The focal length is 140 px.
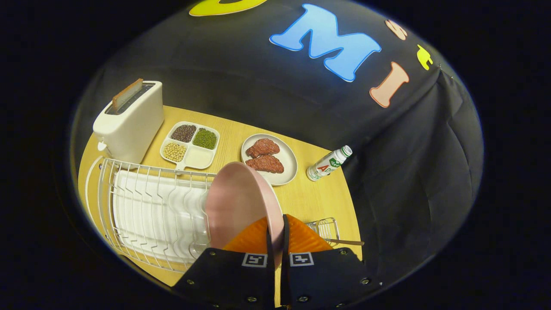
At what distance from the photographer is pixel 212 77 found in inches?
13.13

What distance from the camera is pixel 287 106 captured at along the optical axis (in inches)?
19.36

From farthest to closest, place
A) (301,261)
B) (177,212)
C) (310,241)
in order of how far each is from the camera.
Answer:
(177,212) > (310,241) > (301,261)

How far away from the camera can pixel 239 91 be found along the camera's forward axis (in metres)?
0.408

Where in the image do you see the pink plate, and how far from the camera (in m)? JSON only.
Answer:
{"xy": [239, 202], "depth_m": 0.205}

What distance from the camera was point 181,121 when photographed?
1.193 feet

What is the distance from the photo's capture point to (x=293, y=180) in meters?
0.468

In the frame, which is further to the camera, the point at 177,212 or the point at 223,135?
the point at 223,135

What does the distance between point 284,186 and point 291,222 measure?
31.8 cm

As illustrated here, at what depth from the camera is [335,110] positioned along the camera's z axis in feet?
1.723

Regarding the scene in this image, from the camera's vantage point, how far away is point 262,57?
0.306 m

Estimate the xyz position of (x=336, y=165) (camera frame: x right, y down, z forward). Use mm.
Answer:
(183, 18, 427)

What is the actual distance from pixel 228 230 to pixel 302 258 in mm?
185

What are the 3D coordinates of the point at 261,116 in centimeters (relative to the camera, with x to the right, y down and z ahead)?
(-7.3, -19.5, 52.4)

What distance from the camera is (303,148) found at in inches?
23.76

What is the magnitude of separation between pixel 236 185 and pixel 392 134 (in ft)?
2.839

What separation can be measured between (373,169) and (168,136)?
98.4 cm

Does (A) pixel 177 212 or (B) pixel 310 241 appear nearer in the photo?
(B) pixel 310 241
